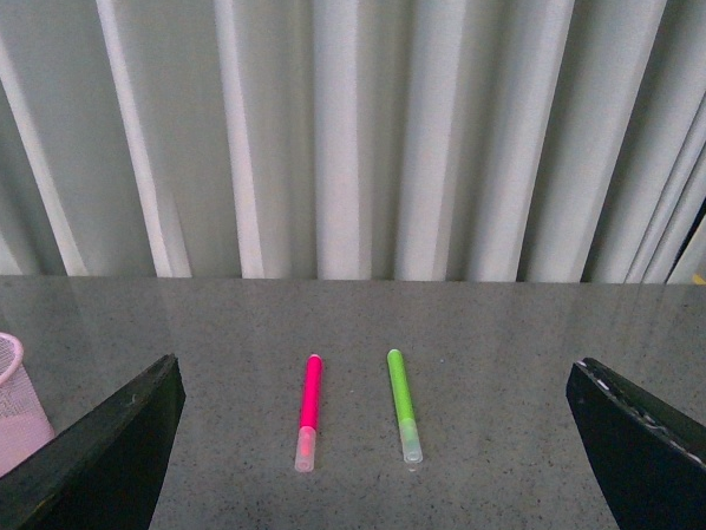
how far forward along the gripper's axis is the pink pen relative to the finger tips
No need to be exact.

About 22 cm

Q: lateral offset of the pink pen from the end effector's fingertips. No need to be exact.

Left 3 cm

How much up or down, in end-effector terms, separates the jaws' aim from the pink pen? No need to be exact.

Down 26 cm

